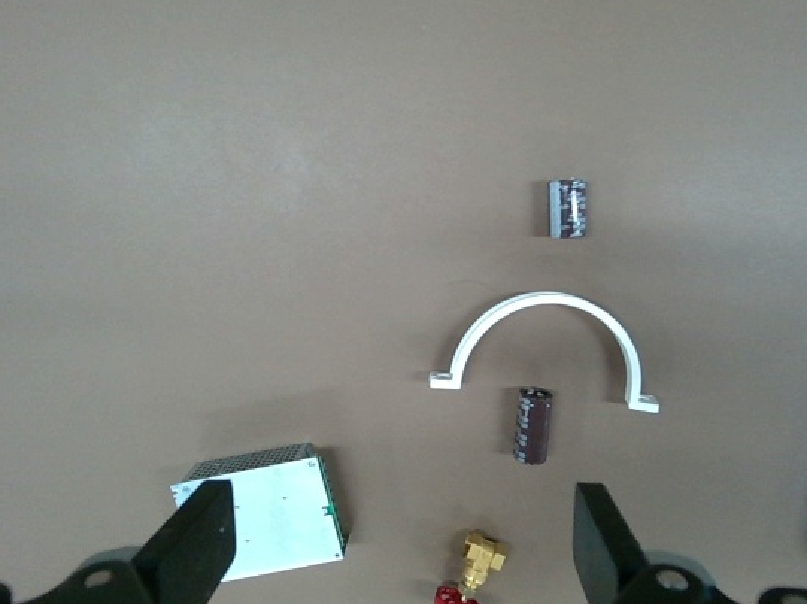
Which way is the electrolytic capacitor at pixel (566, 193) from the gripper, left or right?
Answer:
right
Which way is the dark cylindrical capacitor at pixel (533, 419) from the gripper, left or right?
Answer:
right
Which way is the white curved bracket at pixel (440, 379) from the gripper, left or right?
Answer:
right
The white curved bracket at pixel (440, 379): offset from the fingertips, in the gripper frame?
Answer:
0.010 m right; 0.038 m down; 0.326 m forward
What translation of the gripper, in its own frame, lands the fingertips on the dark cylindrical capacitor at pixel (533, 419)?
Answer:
0.089 m right; 0.073 m down; 0.327 m forward
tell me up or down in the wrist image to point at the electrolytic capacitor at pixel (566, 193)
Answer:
up
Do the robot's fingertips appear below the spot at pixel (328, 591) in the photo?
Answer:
no
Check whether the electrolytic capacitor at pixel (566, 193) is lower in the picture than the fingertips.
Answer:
no
